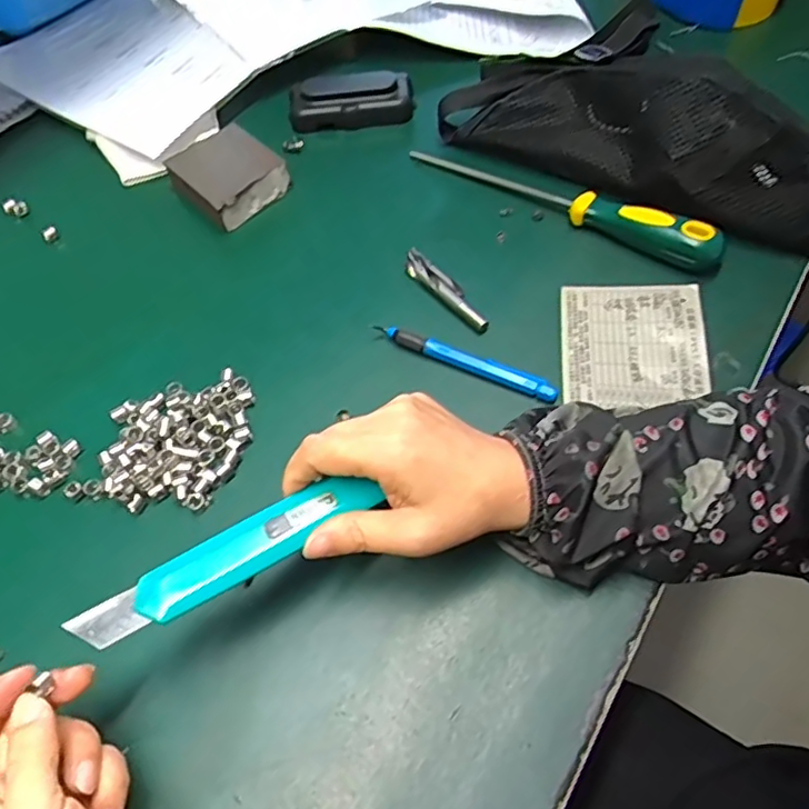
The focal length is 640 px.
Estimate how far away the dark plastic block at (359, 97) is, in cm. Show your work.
Edges: (289, 106), (413, 96)
Real span parallel to the image plane ≈ 10.5 cm
Span in pixels = √((413 − 289)² + (106 − 96)²) = 124 px
Depth = focal length × real span ÷ span in pixels = 640 × 10.5 ÷ 124 = 54.2 cm
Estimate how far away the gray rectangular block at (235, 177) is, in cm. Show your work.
Edges: (192, 204), (271, 148)
Real span parallel to the image plane ≈ 7.6 cm
Span in pixels = √((271 − 192)² + (204 − 148)²) = 97 px
Depth = focal length × real span ÷ span in pixels = 640 × 7.6 ÷ 97 = 50.1 cm
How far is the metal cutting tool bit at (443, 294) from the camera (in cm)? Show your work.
Edges: (406, 257), (488, 326)
Real span parallel to the image plane ≈ 7.4 cm
Span in pixels = √((488 − 406)² + (326 − 257)²) = 107 px
Depth = focal length × real span ÷ span in pixels = 640 × 7.4 ÷ 107 = 44.3 cm
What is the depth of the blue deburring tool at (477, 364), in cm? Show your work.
Edges: (373, 326), (558, 397)
Real span parallel to the image plane ≈ 12.6 cm
Span in pixels = √((558 − 373)² + (397 − 326)²) = 198 px
Depth = focal length × real span ÷ span in pixels = 640 × 12.6 ÷ 198 = 40.7 cm
